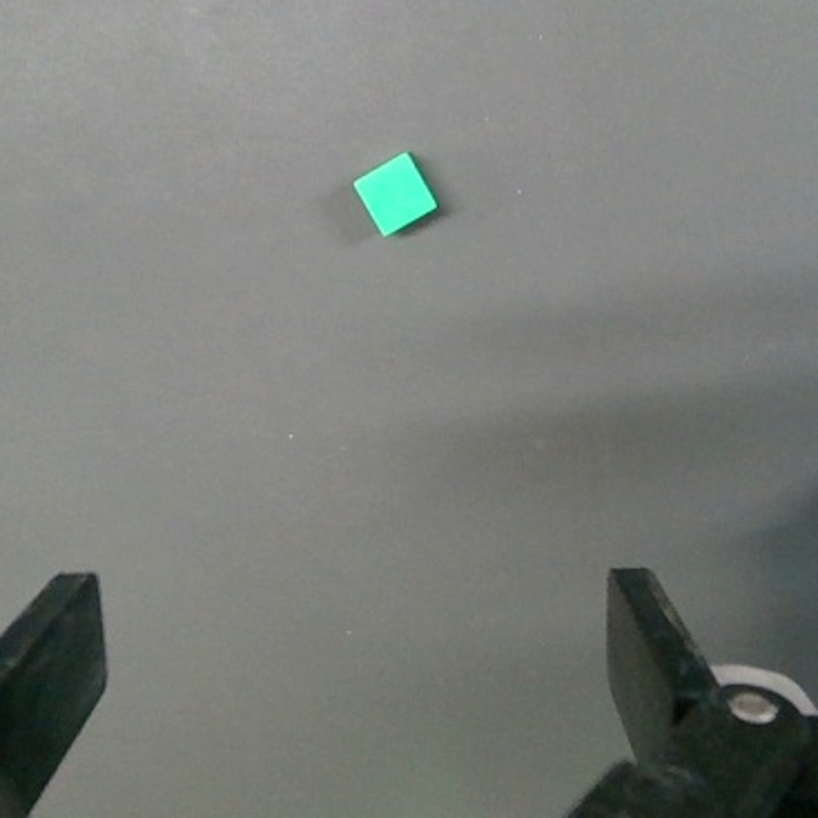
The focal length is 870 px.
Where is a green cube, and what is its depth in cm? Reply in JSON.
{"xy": [397, 197], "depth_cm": 50.5}
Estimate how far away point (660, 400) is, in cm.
54.6
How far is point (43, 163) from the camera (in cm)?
52.2
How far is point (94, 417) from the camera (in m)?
0.55
